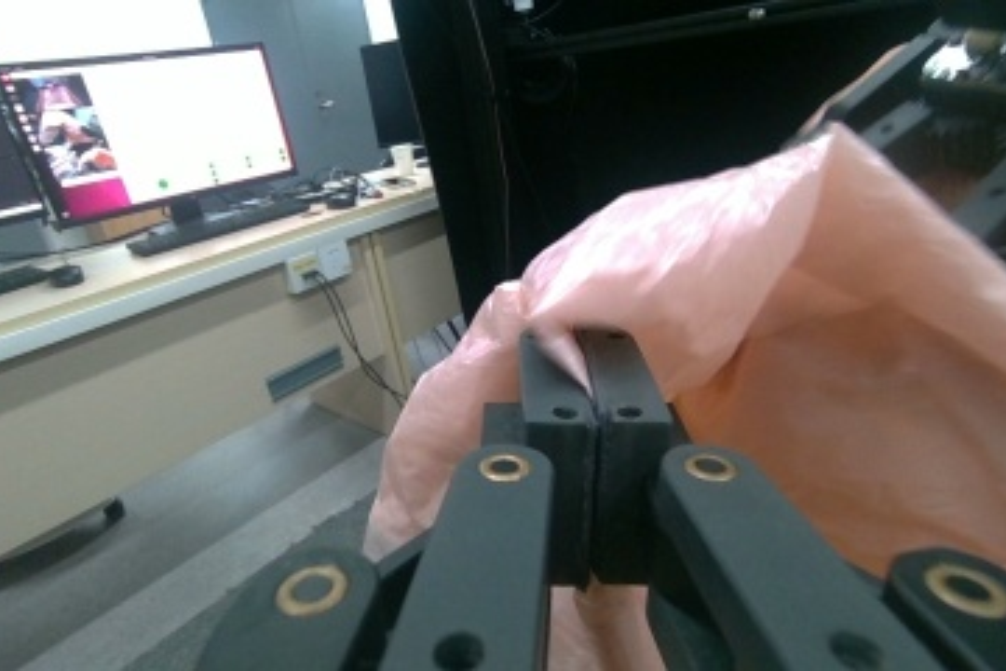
Input: Ignore everything else; how wide is the monitor near (152,130) (m)?
Output: 0.36m
Input: From the camera, how far is the monitor near (152,130) (m)?
Output: 1.47m
Input: Tell me the distance between the camera and the wall socket near (328,261). [m]
Output: 1.49m
